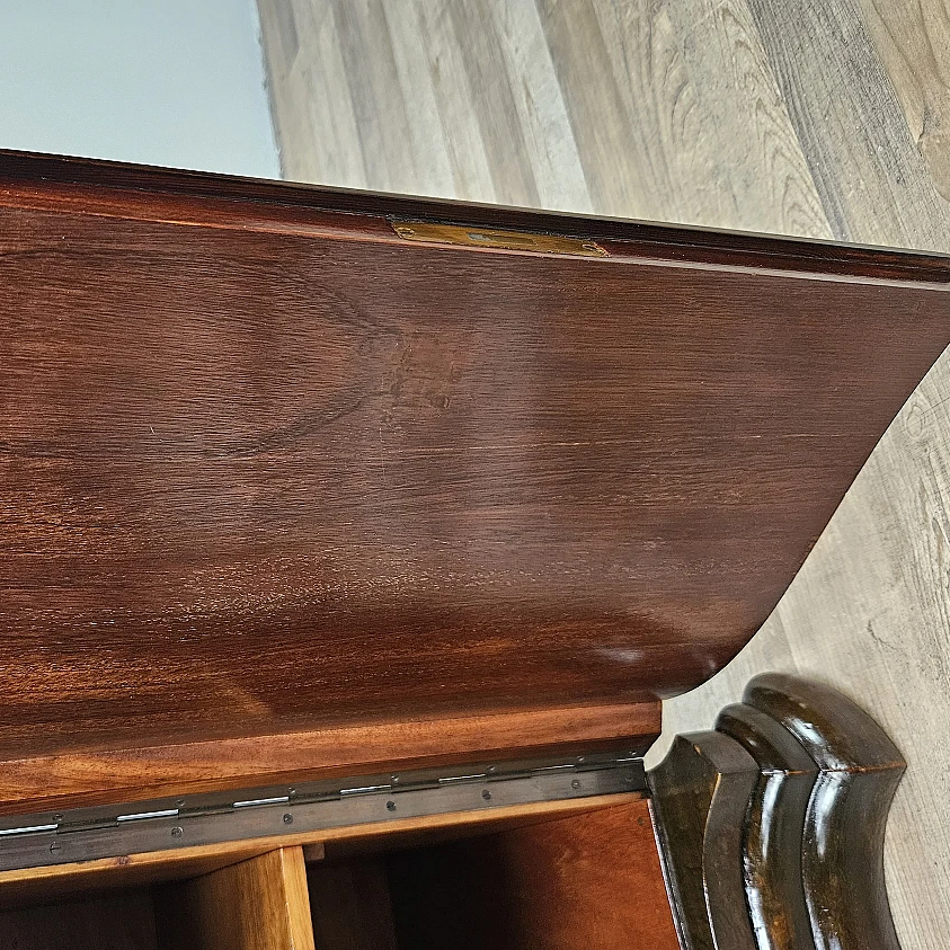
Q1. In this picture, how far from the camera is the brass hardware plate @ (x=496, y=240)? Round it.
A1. around 62cm

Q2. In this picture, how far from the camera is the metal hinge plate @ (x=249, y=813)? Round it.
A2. around 81cm

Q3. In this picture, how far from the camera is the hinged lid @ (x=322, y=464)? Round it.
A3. around 66cm

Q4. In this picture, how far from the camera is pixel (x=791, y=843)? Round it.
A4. around 88cm

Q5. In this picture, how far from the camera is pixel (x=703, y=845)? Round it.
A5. around 86cm

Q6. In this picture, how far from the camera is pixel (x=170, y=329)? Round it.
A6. around 59cm

